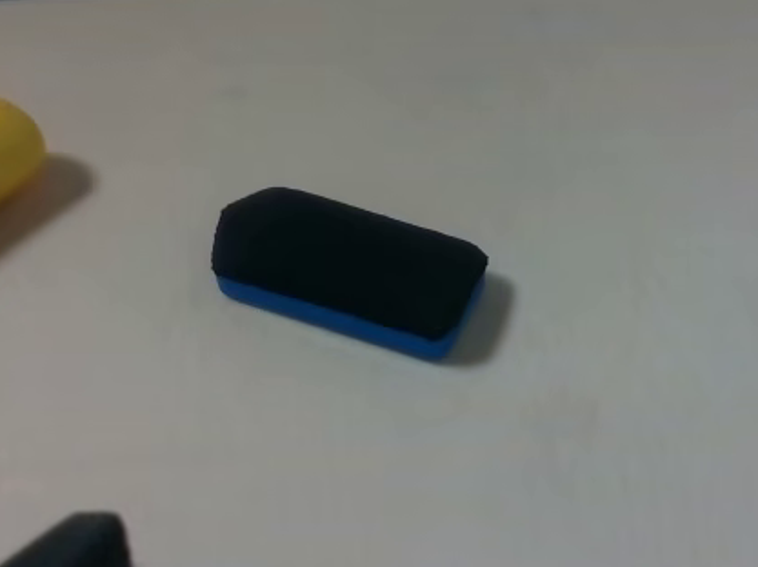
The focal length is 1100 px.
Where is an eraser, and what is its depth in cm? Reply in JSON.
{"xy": [351, 271], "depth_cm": 47.4}
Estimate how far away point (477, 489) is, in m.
0.43
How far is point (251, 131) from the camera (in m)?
0.57
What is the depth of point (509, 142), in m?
0.57
